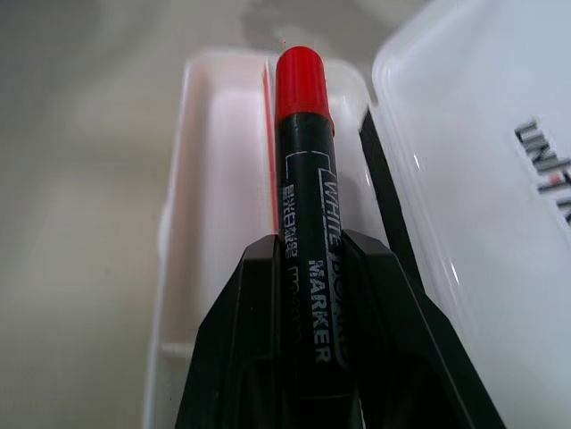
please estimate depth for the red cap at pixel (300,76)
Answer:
11.6 centimeters
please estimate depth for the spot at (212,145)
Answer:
14.8 centimeters
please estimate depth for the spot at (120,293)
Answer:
10.7 centimeters
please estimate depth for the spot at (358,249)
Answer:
7.9 centimeters
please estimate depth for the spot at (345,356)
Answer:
7.4 centimeters
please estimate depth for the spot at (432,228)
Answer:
12.8 centimeters
